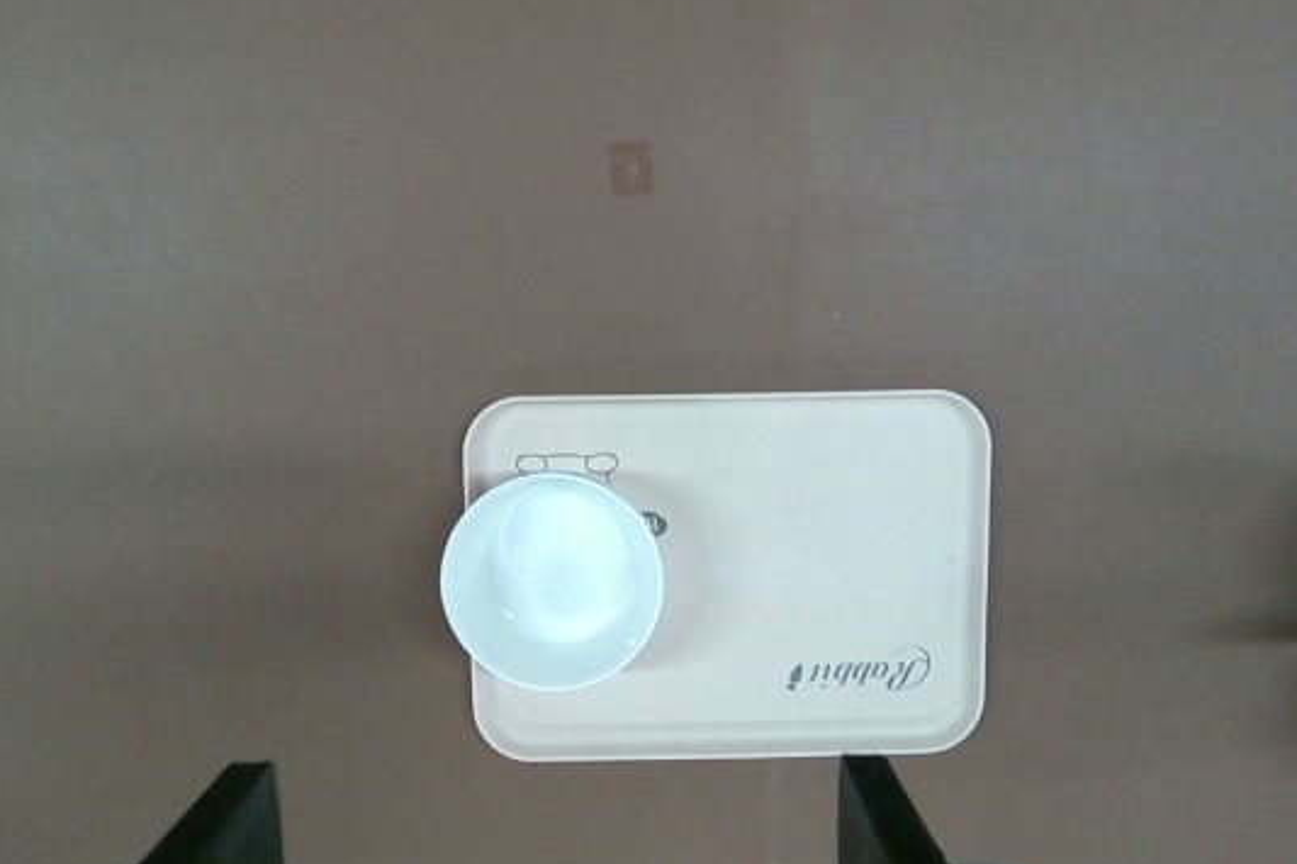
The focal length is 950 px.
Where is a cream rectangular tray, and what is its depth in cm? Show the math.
Pixel: (818, 519)
Edges: (725, 394), (731, 754)
Apparent size = sqrt((731 - 725)**2 + (754 - 394)**2) = 360 px
Actual size ~ 21.9 cm
Distance from the camera = focal length * actual size / apparent size = 950 * 21.9 / 360 = 57.8 cm
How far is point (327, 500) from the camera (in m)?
0.558
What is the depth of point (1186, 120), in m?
0.533
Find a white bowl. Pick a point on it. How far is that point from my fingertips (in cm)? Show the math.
Where the fingertips would meet: at (564, 776), depth ~ 16.4 cm
White bowl: at (553, 573), depth ~ 54.4 cm
Ahead = object depth - fingertip depth = 54.4 - 16.4 = 38.0 cm
Right of the fingertips ~ -3.0 cm
Down from the fingertips ~ 2.6 cm
Straight-line distance = sqrt(ahead**2 + right**2 + down**2) = sqrt(38.0**2 + (-3.0)**2 + 2.6**2) = 38.2 cm
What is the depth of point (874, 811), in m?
0.129
